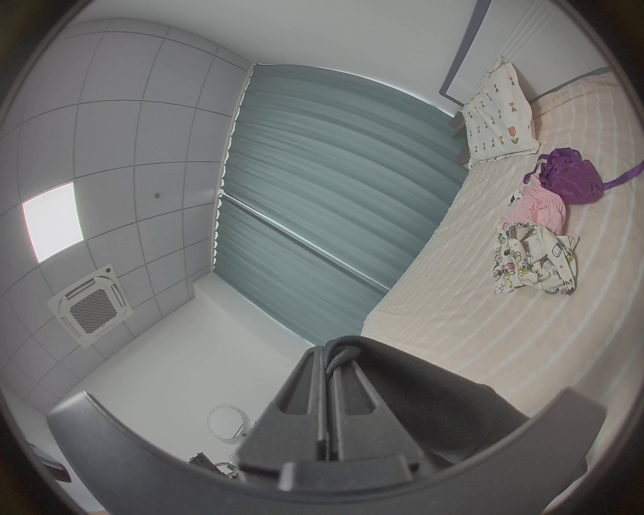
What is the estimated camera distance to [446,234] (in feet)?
3.09

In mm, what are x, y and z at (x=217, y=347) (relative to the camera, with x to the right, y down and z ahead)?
(-1607, 1394, 2270)

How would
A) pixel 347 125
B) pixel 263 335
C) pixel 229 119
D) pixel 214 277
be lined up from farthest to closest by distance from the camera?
1. pixel 214 277
2. pixel 263 335
3. pixel 229 119
4. pixel 347 125

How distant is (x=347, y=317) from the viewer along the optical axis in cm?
220.6

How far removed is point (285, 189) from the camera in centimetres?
185.8

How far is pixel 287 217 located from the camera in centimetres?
198.2

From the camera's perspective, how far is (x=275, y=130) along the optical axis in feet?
5.32

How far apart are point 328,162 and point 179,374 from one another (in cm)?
329.8

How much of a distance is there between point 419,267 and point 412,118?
4.288 ft

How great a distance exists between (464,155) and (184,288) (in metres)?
4.07

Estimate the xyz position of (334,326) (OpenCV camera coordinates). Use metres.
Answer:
(0.192, 0.962, 2.348)

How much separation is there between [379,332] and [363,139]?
1640 millimetres

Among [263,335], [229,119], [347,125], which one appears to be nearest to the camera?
[347,125]

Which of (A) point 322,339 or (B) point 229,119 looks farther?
(A) point 322,339

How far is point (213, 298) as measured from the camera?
2.60m

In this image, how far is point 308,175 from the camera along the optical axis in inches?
67.05

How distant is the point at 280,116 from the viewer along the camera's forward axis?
1541 mm

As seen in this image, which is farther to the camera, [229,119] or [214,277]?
[214,277]

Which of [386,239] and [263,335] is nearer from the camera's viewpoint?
[386,239]

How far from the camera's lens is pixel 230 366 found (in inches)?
83.74

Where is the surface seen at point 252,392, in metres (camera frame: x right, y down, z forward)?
(-0.966, 1.893, 1.957)

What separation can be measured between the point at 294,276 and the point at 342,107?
6.586ft

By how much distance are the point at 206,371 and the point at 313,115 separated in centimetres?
346.3
